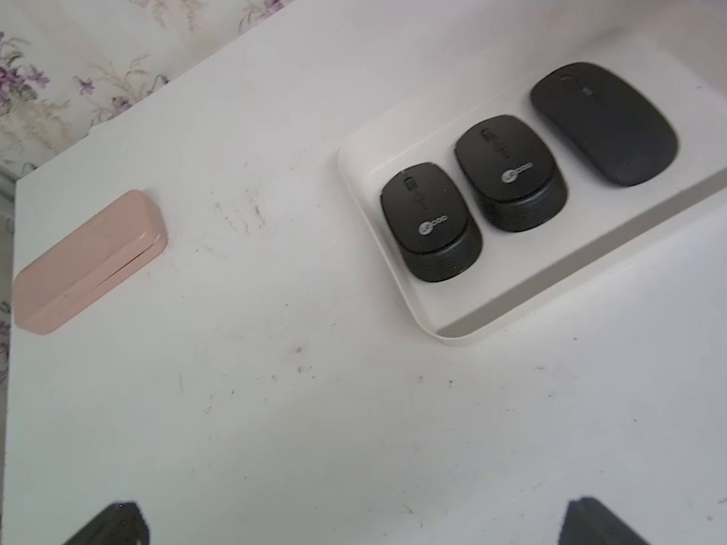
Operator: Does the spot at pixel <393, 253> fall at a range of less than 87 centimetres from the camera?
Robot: Yes.
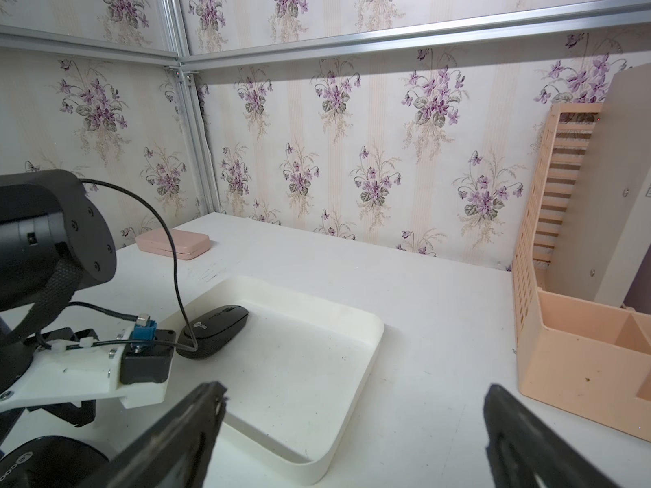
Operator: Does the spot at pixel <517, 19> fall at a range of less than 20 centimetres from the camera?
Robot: No.
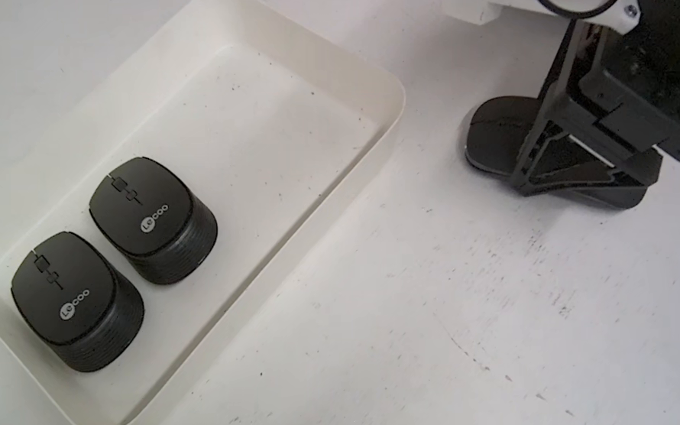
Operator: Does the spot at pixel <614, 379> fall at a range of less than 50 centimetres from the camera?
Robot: Yes.
